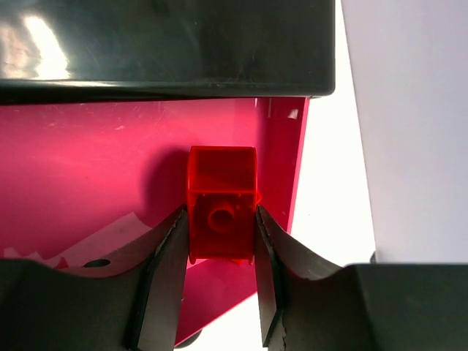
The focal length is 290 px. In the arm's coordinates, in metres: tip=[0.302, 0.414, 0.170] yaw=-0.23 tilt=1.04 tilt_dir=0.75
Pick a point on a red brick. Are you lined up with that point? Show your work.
Red brick: at (221, 175)
Going straight down, the gripper lands at: (222, 211)
Gap right in the picture ≈ -0.007 m
Gap up in the picture ≈ 0.020 m
Picture right, in the arm's axes = (cos(yaw), sin(yaw)) = (cos(-0.23), sin(-0.23)) = (0.974, -0.228)
Picture up, in the arm's axes = (-sin(yaw), cos(yaw)) = (0.228, 0.974)
Move = gap right × picture right + gap up × picture up = -0.007 × (0.974, -0.228) + 0.020 × (0.228, 0.974) = (-0.002, 0.021) m
New position = tip + move = (0.302, 0.414) + (-0.002, 0.021) = (0.300, 0.435) m
Length of the move = √((-0.002)² + 0.021²) = 0.021 m
Lined up (within 0.02 m)? 0.021 ≥ 0.02, so no
